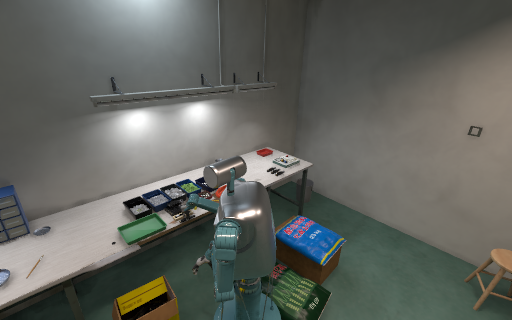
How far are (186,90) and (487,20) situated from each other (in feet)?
8.192

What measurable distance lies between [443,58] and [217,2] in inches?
82.77

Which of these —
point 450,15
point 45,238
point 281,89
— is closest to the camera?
point 45,238

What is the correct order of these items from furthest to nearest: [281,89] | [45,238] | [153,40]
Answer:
1. [281,89]
2. [153,40]
3. [45,238]

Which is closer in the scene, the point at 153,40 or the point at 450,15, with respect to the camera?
the point at 153,40

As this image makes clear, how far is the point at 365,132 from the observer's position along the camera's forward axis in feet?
9.667

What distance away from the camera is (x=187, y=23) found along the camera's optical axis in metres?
2.140

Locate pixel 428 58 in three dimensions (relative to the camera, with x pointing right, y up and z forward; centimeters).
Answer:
(161.0, 94.7, 233.6)

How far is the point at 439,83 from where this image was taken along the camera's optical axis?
232.3 cm

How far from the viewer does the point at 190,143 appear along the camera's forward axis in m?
2.523

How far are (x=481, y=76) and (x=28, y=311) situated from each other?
4.102 m

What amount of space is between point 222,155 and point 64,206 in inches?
58.87

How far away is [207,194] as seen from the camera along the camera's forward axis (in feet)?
7.049

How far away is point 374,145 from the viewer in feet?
9.540

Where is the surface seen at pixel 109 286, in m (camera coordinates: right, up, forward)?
(-1.257, -1.085, 2.148)

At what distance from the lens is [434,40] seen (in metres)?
2.271

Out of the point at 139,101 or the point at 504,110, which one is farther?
the point at 504,110

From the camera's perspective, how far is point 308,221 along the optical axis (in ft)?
7.758

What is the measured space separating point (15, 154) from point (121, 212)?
0.749 metres

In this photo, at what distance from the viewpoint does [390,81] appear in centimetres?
261.7

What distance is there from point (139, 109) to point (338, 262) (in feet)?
7.506

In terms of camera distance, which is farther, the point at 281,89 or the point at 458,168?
the point at 281,89

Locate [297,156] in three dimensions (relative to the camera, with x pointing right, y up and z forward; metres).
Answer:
(0.630, 0.053, 3.802)
